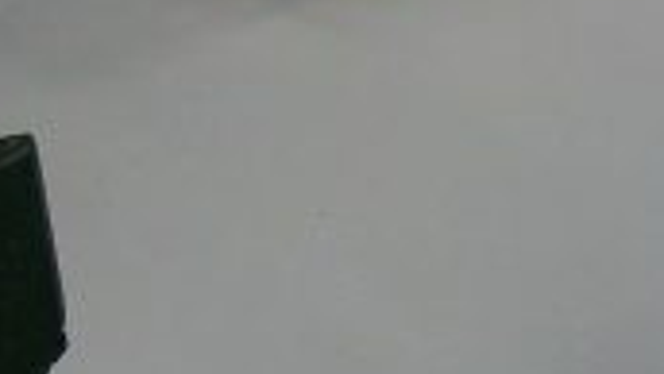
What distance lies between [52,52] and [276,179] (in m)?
0.130

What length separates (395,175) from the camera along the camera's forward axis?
0.757 feet

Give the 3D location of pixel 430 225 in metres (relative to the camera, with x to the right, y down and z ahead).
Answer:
(0.025, 0.010, 0.212)

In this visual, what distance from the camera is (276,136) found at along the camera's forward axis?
0.835 feet

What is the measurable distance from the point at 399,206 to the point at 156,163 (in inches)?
3.04

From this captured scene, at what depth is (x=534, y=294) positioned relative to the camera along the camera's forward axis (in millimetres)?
187

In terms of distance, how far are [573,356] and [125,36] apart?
0.218 meters

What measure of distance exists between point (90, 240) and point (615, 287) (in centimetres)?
13.4

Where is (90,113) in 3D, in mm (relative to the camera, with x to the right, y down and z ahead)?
(-77, -24, 281)

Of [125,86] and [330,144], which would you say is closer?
[330,144]

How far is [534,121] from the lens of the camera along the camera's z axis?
0.791ft

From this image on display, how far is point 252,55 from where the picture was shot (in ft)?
0.979

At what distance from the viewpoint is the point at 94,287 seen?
0.699 feet

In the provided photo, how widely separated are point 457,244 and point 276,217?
49 mm

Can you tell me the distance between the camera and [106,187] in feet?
0.809

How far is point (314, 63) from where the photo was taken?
0.287 meters

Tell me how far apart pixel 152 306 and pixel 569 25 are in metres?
0.170

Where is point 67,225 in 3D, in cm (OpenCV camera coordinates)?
(-7.1, 1.0, 23.5)

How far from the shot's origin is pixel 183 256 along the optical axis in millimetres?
217
